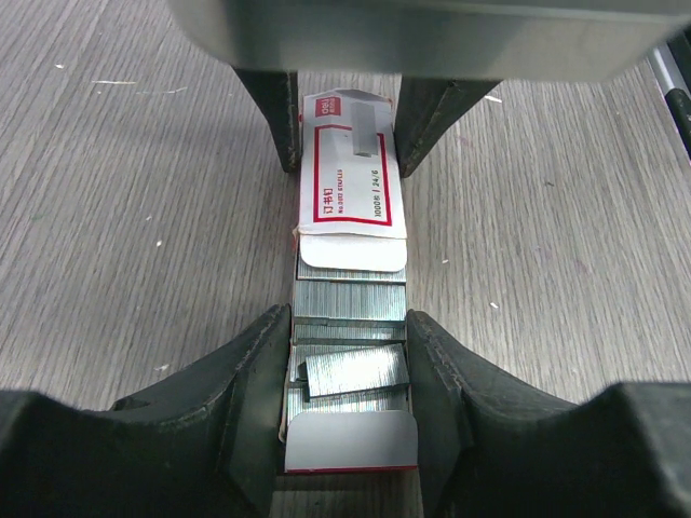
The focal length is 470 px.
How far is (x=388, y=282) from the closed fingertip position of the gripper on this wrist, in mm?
17

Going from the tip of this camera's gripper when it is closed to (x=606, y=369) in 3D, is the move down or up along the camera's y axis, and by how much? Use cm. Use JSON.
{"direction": "down", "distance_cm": 1.9}

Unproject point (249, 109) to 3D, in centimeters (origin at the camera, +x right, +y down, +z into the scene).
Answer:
(-4.1, -6.4, 20.0)

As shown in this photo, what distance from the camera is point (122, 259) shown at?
15.8 cm

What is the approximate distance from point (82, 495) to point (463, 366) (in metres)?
0.069

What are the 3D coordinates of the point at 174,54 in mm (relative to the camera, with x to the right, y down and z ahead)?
(-77, -93, 212)

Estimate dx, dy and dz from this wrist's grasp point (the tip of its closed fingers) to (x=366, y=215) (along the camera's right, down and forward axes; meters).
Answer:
(0.006, -0.033, 0.005)

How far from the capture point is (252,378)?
0.090 meters

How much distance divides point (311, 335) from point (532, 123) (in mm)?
152

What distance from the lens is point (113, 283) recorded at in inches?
6.03

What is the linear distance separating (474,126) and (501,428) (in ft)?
0.598

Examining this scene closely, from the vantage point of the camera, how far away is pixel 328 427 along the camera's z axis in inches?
4.79

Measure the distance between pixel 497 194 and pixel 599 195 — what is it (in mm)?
47

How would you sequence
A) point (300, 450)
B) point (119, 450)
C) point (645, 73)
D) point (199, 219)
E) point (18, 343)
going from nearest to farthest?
point (119, 450), point (300, 450), point (18, 343), point (199, 219), point (645, 73)

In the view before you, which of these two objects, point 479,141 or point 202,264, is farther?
point 479,141

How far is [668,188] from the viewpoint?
0.204 m

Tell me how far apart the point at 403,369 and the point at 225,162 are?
107 millimetres

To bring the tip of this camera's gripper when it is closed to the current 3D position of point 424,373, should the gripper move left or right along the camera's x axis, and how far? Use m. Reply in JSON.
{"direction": "right", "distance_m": 0.017}

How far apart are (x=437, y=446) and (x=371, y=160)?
0.105m

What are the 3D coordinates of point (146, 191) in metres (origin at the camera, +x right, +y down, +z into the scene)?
(-0.073, -0.025, 0.173)

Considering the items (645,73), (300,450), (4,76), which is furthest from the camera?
(645,73)

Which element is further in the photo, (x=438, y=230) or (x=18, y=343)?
(x=438, y=230)

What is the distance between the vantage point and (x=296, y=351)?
5.41 inches

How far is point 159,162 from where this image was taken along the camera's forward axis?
18.0 cm

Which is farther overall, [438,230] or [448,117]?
[438,230]

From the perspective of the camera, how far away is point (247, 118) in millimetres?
197

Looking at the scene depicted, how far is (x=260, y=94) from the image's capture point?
129 millimetres
